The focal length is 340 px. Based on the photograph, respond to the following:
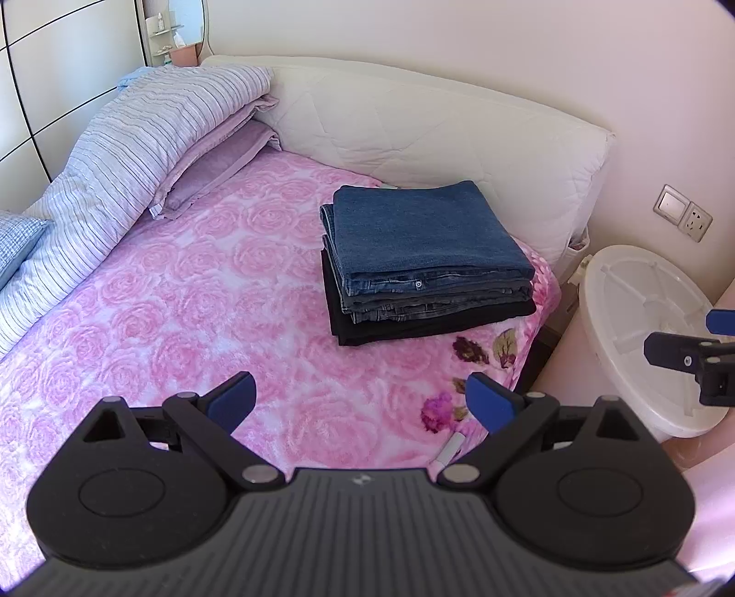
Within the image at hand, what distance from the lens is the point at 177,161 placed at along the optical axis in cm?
65.2

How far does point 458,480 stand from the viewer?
0.061 metres

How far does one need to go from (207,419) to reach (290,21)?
3.923 ft

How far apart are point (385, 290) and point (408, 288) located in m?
0.032

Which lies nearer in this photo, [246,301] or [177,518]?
[177,518]

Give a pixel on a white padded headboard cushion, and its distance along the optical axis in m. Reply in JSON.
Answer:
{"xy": [437, 133], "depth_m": 0.655}

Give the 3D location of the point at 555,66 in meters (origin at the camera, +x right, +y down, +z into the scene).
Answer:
(0.428, -0.519, 0.546)

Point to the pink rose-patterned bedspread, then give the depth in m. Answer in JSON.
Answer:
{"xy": [192, 294], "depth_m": 0.568}

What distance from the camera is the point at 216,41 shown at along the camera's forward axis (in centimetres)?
100.5

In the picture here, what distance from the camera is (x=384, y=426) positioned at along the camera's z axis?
1.399 feet

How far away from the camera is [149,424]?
7.9cm

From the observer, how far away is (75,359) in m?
0.460

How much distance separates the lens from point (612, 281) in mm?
579

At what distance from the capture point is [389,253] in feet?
1.561

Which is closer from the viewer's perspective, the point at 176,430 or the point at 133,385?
the point at 176,430

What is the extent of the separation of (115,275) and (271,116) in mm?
592

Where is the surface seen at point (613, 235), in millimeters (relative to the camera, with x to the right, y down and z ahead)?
(643, -162, 703)

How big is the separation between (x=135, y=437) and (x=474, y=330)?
0.508 m

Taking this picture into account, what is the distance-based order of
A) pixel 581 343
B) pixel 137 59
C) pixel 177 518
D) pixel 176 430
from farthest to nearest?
pixel 137 59 → pixel 581 343 → pixel 176 430 → pixel 177 518
